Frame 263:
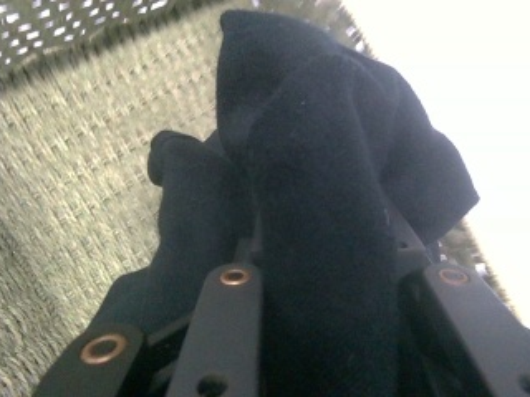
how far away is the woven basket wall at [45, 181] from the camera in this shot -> Its depth is about 26.8 cm.
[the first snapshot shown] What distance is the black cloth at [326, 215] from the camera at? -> About 7.4 cm.
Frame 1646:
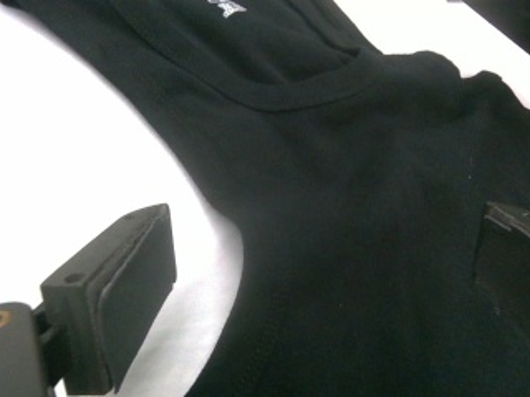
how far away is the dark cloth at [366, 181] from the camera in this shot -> Somewhere near 18.6 cm.
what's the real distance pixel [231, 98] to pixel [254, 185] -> My estimate is 5.5 cm.
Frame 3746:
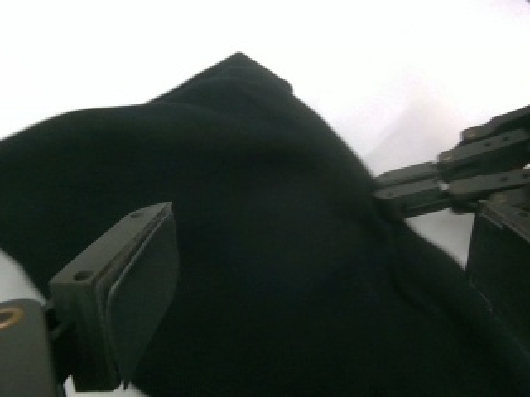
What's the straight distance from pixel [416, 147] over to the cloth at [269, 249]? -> approx 14.8 cm
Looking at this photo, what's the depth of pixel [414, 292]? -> Roughly 21.1 cm from the viewpoint.
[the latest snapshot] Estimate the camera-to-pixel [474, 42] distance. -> 34.1 cm or so.
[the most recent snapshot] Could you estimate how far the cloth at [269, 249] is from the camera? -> Somewhere near 20.3 cm.
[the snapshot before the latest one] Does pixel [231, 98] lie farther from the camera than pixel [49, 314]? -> Yep
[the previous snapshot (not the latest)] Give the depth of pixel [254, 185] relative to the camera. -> It's about 16.7 cm away.
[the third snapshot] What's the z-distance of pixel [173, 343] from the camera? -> 17.6 cm from the camera.
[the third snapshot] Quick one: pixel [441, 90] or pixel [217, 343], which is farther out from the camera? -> It's pixel [441, 90].
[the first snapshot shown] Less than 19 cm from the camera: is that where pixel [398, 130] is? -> Yep
